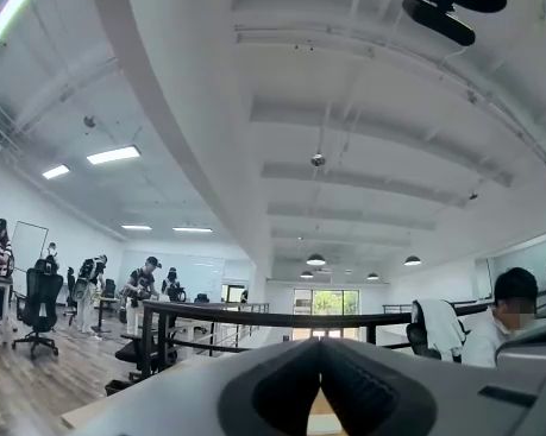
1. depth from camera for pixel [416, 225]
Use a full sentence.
Pixel [416, 225] sits 4.53 m from the camera.
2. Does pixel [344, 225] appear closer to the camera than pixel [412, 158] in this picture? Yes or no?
No
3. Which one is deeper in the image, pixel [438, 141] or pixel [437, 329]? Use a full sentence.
In this photo, of pixel [437, 329] and pixel [438, 141], the more distant one is pixel [438, 141].
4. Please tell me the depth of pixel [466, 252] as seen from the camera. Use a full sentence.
Measured from the camera, pixel [466, 252] is 3.18 m away.
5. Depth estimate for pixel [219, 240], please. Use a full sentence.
The camera is separated from pixel [219, 240] by 5.74 m.
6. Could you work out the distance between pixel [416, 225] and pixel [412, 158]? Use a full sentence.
Pixel [416, 225] and pixel [412, 158] sit about 2.90 m from each other.
